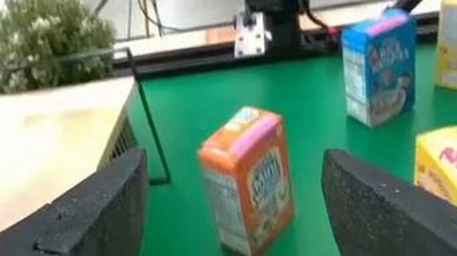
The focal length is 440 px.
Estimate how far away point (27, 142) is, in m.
0.382
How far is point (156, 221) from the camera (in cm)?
47.2
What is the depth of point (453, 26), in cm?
50.9
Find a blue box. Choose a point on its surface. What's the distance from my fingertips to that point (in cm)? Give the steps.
Where the fingertips would meet: pixel (237, 167), depth ~ 11.0 cm
Blue box: pixel (378, 42), depth ~ 47.4 cm
Forward = object depth - fingertip depth = 47.4 - 11.0 = 36.4 cm
Right of the fingertips ~ 18.9 cm
Down from the fingertips ~ -7.3 cm
Total distance = sqrt(forward**2 + right**2 + down**2) = sqrt(36.4**2 + 18.9**2 + (-7.3)**2) = 41.7 cm
